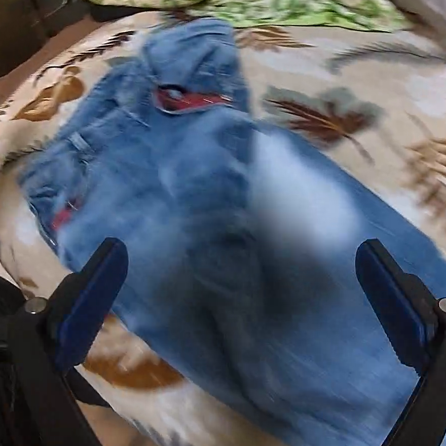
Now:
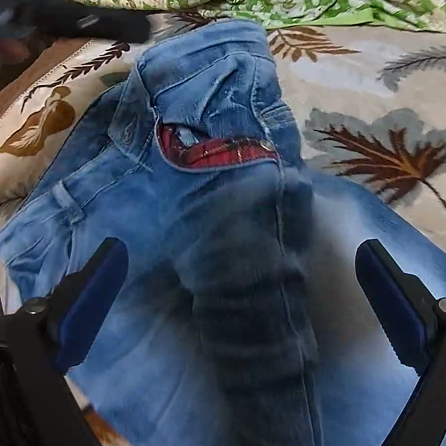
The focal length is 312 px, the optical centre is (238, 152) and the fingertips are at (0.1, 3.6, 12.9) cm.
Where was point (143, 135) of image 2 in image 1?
[143, 99]
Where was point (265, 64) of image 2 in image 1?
[232, 50]
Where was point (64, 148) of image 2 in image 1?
[76, 112]
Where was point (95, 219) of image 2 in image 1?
[105, 157]
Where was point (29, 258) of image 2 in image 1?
[49, 187]
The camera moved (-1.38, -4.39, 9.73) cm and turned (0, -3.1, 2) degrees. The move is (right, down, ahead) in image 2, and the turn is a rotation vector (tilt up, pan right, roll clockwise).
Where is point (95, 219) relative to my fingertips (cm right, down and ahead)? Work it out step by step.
Match in image 1: (105, 157)
Lens distortion: too large to triangulate
Depth ≈ 22.2 cm
Right of the camera ≈ -11.2 cm
Down from the camera ≈ 5.3 cm
Offset = (right, down, depth) − fingertips = (-11.2, 5.3, 22.2) − (0.1, 3.6, 12.9) = (-11.3, 1.7, 9.3) cm
Would the fingertips close on that exact spot? no
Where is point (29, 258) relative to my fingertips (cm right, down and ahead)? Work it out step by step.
Match in image 1: (49, 187)
Lens distortion: too large to triangulate
Depth ≈ 21.0 cm
Right of the camera ≈ -17.8 cm
Down from the camera ≈ 9.0 cm
Offset = (right, down, depth) − fingertips = (-17.8, 9.0, 21.0) − (0.1, 3.6, 12.9) = (-17.9, 5.4, 8.1) cm
Would the fingertips close on that exact spot? no
